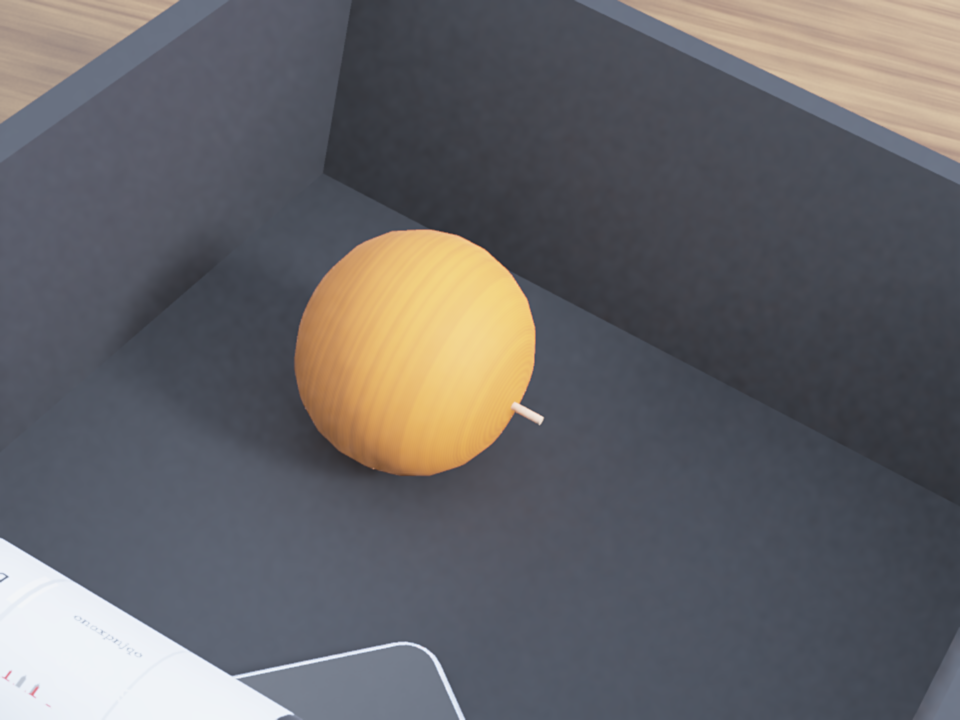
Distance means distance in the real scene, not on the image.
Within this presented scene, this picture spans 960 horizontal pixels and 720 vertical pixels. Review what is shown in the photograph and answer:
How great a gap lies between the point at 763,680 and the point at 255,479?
0.556ft

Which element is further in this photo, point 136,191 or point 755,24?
point 755,24

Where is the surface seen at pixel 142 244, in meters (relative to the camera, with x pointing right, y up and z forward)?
(-0.108, 0.037, 0.624)

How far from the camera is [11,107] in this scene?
73.0 cm

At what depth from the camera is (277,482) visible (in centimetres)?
61.7

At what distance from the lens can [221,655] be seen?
566mm

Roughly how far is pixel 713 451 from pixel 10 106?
29.1cm

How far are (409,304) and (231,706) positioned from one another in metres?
0.155

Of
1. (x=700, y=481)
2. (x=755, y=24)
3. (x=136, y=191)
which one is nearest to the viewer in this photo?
(x=136, y=191)

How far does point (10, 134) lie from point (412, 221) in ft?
0.707

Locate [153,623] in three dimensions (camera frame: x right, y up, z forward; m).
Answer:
(-0.095, -0.077, 0.569)

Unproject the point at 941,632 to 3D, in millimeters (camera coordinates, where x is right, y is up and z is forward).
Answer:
(147, -87, 624)

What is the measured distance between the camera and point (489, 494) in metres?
0.630

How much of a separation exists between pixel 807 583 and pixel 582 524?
75 millimetres

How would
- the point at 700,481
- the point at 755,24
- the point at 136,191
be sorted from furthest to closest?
the point at 755,24
the point at 700,481
the point at 136,191

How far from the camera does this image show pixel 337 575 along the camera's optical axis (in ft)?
1.952

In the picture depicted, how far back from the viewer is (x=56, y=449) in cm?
61.0

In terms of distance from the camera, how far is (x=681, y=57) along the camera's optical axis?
62.4cm

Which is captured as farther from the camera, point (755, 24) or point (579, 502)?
point (755, 24)

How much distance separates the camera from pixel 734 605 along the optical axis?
616 millimetres

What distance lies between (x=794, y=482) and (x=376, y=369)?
16.4cm

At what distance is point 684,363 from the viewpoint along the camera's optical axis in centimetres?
69.3

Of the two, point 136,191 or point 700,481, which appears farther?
point 700,481
